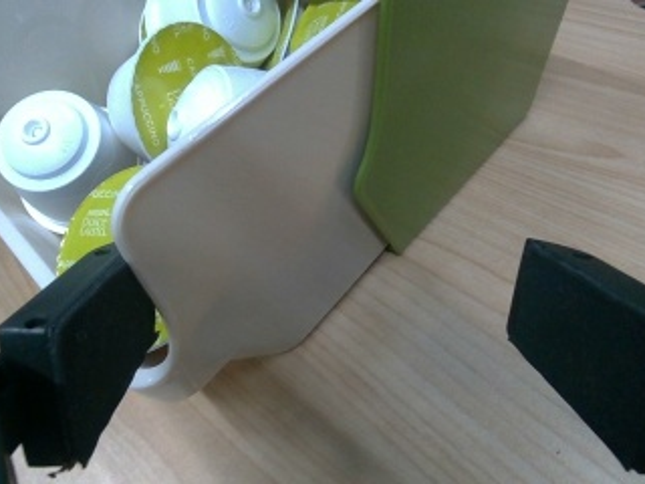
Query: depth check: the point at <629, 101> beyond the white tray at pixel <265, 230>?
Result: yep
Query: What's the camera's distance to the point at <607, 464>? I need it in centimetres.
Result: 14.3
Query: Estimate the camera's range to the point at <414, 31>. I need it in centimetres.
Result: 11.7
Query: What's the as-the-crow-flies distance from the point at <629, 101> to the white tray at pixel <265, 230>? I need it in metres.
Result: 0.236
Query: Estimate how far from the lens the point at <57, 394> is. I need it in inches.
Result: 2.2
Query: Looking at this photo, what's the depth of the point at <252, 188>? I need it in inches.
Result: 3.7
